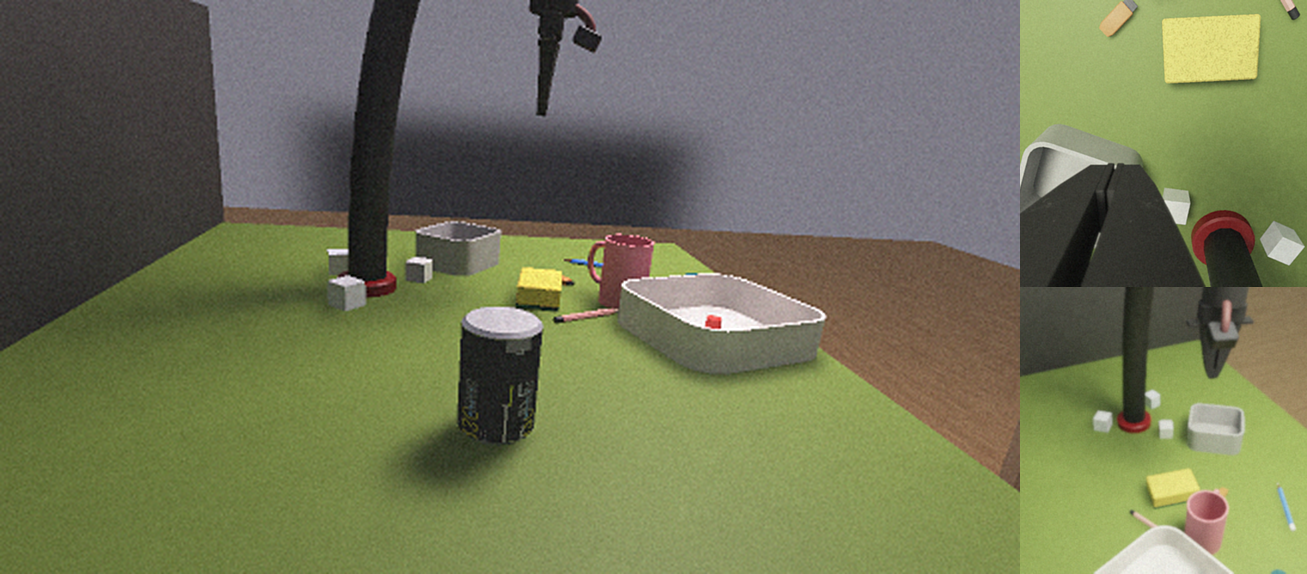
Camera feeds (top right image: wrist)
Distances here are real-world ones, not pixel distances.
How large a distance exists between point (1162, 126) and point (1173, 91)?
4.6 centimetres

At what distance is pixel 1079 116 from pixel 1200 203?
0.201 m

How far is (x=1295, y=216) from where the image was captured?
1.459 ft

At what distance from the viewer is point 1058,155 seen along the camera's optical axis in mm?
401

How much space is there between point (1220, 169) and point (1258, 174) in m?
0.052

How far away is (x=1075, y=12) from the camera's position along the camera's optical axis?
34.2 centimetres

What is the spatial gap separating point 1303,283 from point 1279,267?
5.5cm

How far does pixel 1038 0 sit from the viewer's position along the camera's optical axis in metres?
0.337

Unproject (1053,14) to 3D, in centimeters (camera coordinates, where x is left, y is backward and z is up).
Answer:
(12.1, -34.2, 14.2)

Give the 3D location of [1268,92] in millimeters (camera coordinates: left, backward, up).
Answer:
(-129, -377, 62)

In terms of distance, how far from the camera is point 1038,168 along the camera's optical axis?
40.7 centimetres

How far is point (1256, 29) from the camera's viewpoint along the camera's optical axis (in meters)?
0.317

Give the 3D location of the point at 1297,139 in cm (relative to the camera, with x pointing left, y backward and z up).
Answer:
(-17.4, -40.1, 0.5)

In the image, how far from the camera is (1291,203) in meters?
0.437

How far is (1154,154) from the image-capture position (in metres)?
0.406

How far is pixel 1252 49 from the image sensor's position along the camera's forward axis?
324 millimetres

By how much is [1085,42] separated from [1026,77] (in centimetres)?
8.4

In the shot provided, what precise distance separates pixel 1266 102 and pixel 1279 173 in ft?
0.341
